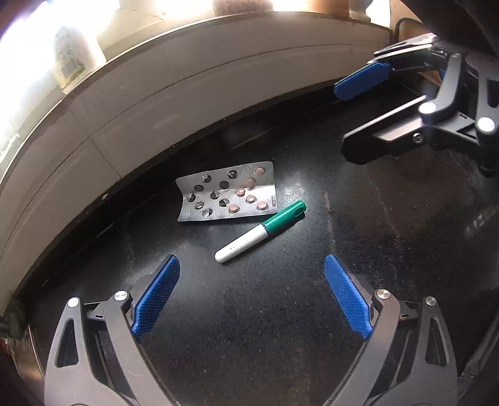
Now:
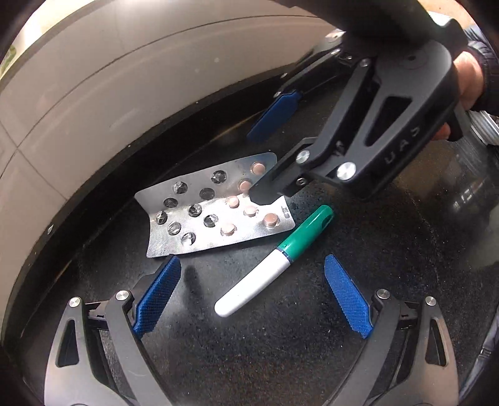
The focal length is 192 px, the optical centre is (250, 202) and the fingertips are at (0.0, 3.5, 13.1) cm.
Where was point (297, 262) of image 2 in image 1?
[274, 236]
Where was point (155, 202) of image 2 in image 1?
[188, 186]
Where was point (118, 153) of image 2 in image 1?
[165, 150]
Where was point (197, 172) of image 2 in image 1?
[219, 169]
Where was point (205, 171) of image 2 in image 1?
[225, 170]
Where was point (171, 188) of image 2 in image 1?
[200, 178]
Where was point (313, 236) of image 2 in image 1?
[287, 219]
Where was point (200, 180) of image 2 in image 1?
[220, 175]
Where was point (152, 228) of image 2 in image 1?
[183, 203]
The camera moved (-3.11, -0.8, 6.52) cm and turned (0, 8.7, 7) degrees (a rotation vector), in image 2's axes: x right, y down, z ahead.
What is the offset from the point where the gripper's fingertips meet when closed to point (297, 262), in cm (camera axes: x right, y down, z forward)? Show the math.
Same point in image 1: (274, 236)
Lens distortion: small
With the camera's turn undone = (274, 236) rotated by (0, -8.7, -7) degrees = (249, 234)
Disparity in x = 249 - 297 = -48 px
Pixels from centre = 249 - 250 = -1 px
Depth = (focal length · move right - pixels from centre · move ahead) / disparity = (192 · (-3.11) - (-1) · 6.52) / (-48) = (-597.12 - (-6.52)) / (-48) = -590.6 / (-48) = 12.3 cm
Right of the camera ≈ 3.2 cm
Down from the camera ≈ 4.1 cm
From the fingertips = (right, down, depth) - fingertips = (3.2, 4.1, 12.3) - (0.0, 3.5, 13.1) = (3.2, 0.6, -0.8) cm
Between the fingers? maybe
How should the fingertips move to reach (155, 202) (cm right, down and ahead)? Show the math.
Same point in image 1: (188, 186)
Lens distortion: small
With the camera's turn undone = (188, 186) rotated by (0, -8.7, -7) degrees = (152, 195)
Disparity in y = 195 - 202 = -7 px, too small to triangulate
Depth ≈ 13.6 cm
Right of the camera ≈ -7.4 cm
Down from the camera ≈ 0.0 cm
From the fingertips = (right, down, depth) - fingertips = (-7.4, 0.0, 13.6) - (0.0, 3.5, 13.1) = (-7.4, -3.5, 0.5) cm
Between the fingers? no
